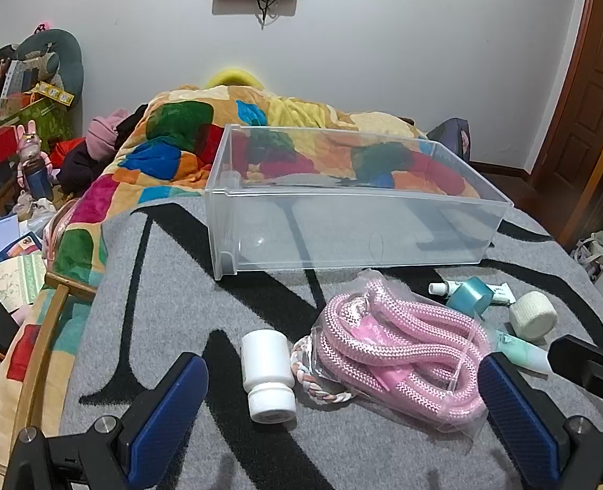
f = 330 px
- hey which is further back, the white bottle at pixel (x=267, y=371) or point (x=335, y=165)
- Point (x=335, y=165)
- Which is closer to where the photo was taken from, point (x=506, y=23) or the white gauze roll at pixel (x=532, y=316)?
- The white gauze roll at pixel (x=532, y=316)
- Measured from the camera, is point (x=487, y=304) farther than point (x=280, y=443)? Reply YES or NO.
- YES
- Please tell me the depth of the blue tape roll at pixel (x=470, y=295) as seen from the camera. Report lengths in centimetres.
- Around 20.9 cm
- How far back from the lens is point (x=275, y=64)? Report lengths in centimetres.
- Around 151.7 cm
